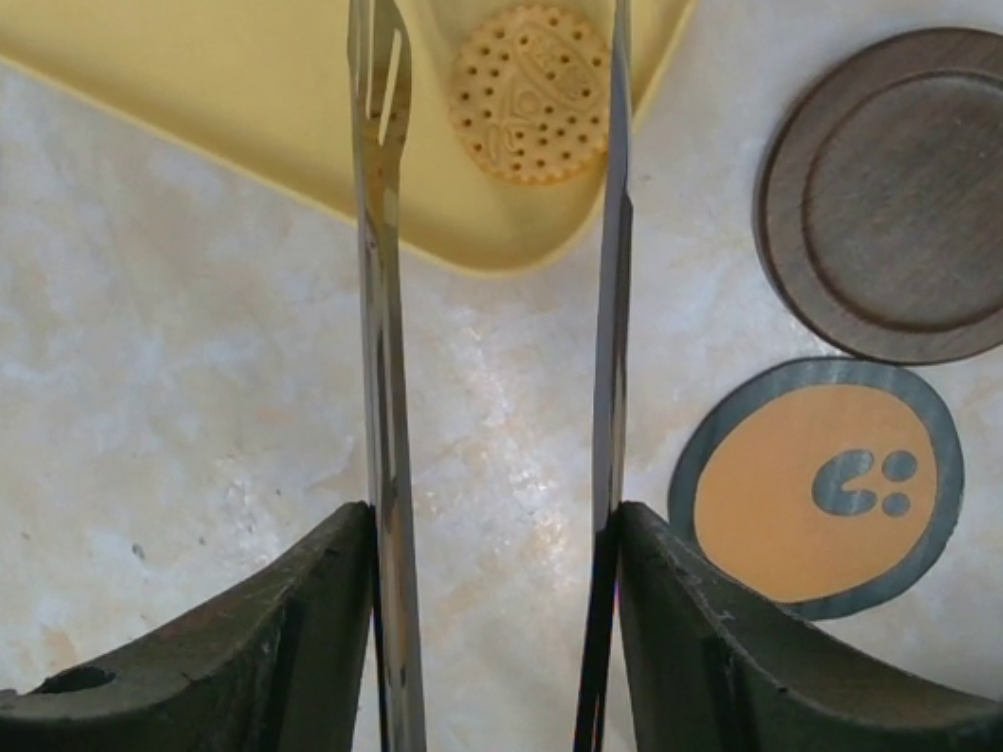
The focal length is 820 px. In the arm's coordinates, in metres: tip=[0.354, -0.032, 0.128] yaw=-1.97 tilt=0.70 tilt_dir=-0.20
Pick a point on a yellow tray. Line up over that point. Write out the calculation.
Yellow tray: pixel (184, 33)
Where the gripper would land: (558, 403)
Offset right in the image ~ -0.113 m
Offset up in the image ~ 0.110 m
Image right, in the arm's axes = (cos(yaw), sin(yaw)) = (cos(-1.97), sin(-1.97)) = (-0.389, -0.921)
Image up, in the arm's axes = (-sin(yaw), cos(yaw)) = (0.921, -0.389)
Move = offset right * image right + offset up * image up = -0.113 * (-0.389, -0.921) + 0.110 * (0.921, -0.389) = (0.145, 0.061) m
Goal = tip + move = (0.354, -0.032) + (0.145, 0.061) = (0.499, 0.029) m
Length of the move = sqrt(0.145**2 + 0.061**2) = 0.157 m
Lined up already (within 0.02 m)? 0.157 >= 0.02, so no
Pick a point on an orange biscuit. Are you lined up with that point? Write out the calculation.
Orange biscuit: pixel (531, 57)
Where the gripper would land: (558, 403)
Offset right in the image ~ -0.008 m
Offset up in the image ~ 0.099 m
Image right, in the arm's axes = (cos(yaw), sin(yaw)) = (cos(-1.97), sin(-1.97)) = (-0.389, -0.921)
Image up, in the arm's axes = (-sin(yaw), cos(yaw)) = (0.921, -0.389)
Move = offset right * image right + offset up * image up = -0.008 * (-0.389, -0.921) + 0.099 * (0.921, -0.389) = (0.094, -0.031) m
Goal = tip + move = (0.354, -0.032) + (0.094, -0.031) = (0.448, -0.063) m
Length of the move = sqrt(0.094**2 + (-0.031)**2) = 0.099 m
Lined up (within 0.02 m)? 0.099 >= 0.02, so no
